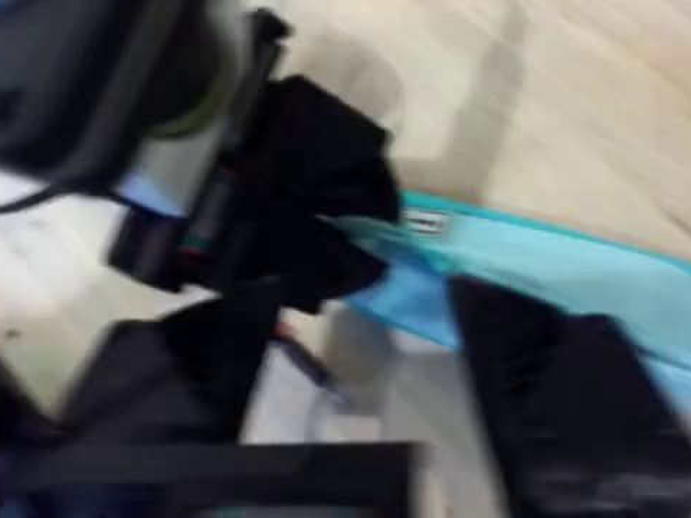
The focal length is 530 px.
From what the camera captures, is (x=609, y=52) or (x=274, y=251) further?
(x=609, y=52)

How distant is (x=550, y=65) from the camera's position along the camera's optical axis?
314mm

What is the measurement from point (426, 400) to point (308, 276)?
5.80 inches

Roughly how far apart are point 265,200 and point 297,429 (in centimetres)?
19.7

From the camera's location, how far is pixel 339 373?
0.34m

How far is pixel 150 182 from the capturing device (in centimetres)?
12.6

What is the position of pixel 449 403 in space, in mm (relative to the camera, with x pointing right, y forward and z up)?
(63, 318, -88)

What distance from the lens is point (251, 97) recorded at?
17.9cm

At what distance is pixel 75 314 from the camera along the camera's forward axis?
386 mm

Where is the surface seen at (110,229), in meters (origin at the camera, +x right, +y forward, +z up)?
(-0.170, 0.383, 0.021)

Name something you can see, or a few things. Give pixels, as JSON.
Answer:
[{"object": "bag", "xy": [608, 297]}]

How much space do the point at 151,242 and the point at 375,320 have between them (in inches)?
7.30

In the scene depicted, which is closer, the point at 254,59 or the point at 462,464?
the point at 254,59

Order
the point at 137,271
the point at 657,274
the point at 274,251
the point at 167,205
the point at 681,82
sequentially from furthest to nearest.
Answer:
the point at 681,82 → the point at 657,274 → the point at 274,251 → the point at 137,271 → the point at 167,205

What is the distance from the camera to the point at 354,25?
0.35m

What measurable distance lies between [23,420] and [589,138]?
42.2cm

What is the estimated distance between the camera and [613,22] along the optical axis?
307 mm

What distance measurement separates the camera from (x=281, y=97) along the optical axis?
190 mm
